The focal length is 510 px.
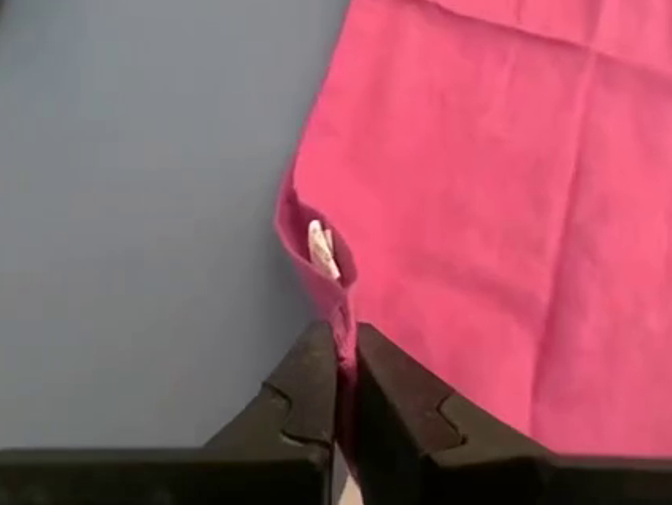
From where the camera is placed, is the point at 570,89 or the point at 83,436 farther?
the point at 570,89

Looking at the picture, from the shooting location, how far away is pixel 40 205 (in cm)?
18.7

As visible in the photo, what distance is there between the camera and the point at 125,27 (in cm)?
22.1

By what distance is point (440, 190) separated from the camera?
0.209 m

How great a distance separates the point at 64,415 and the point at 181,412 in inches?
1.52

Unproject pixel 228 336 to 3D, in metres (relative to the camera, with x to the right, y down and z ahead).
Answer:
(-0.039, 0.030, 0.181)

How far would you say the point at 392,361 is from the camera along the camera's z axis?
0.278ft

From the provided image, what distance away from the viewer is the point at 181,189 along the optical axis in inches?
7.80

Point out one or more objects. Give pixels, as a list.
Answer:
- small white tag (323, 250)

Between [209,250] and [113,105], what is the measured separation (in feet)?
0.254

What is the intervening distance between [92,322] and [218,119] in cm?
9.6

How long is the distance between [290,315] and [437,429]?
127mm

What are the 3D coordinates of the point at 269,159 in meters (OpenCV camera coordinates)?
(-0.028, -0.038, 0.209)

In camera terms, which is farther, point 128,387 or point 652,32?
point 652,32

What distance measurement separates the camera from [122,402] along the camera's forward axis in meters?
0.168

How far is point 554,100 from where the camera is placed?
0.229 metres

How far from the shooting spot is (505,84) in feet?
0.753
